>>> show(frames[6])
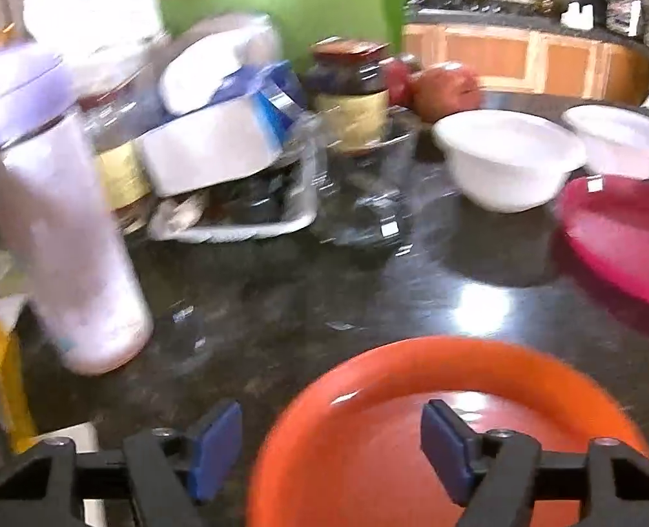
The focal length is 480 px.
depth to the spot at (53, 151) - 0.201 m.
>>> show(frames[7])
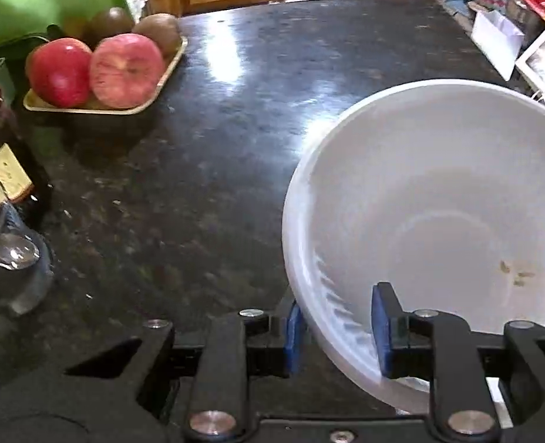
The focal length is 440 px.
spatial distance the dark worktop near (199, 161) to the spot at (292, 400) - 0.230 m.
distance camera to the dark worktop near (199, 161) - 0.405 m.
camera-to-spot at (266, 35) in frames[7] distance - 0.521 m.
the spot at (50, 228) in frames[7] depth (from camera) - 0.374 m.
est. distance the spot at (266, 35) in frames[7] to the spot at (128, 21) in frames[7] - 0.180 m.
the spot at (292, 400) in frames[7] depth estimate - 0.279 m.
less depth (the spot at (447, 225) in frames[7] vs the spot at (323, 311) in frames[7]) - The spot at (323, 311) in frames[7].
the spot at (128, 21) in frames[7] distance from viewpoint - 0.492 m.
